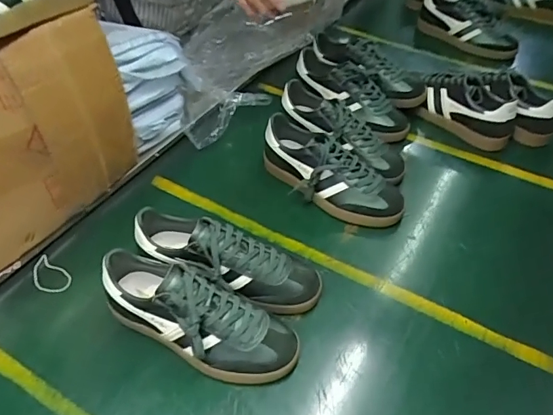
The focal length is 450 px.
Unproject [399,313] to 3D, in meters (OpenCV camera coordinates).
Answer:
(0.176, 0.151, 0.626)

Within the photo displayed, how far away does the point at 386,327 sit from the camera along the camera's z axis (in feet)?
1.991

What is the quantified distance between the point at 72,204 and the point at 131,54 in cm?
26.0

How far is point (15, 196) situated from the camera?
0.625m

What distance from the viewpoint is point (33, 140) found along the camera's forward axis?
2.009 feet

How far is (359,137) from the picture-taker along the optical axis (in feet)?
2.610

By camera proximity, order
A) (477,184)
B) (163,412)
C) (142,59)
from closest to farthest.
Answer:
1. (163,412)
2. (142,59)
3. (477,184)

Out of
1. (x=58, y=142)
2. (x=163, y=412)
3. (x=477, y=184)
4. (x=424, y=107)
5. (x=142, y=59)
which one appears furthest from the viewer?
(x=424, y=107)

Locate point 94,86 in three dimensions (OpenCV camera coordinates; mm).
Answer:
(-264, -176, 665)

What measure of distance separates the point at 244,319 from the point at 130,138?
1.300 ft

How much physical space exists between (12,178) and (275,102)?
1.762ft

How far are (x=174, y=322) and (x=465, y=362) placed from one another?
1.226ft

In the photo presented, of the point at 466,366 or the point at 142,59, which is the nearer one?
the point at 466,366

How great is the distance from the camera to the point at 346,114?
80.5 centimetres

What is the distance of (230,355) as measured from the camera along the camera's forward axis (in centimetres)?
54.6

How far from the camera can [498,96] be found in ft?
2.995

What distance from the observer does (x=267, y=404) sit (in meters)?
0.550

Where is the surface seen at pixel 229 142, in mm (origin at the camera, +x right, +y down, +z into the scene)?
(-97, -137, 941)

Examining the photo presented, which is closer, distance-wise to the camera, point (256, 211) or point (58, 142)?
point (58, 142)

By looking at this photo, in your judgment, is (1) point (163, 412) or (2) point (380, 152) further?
(2) point (380, 152)

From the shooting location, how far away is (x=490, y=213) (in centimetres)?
77.4

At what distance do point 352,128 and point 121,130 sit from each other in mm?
395

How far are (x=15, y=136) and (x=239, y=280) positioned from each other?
341 millimetres
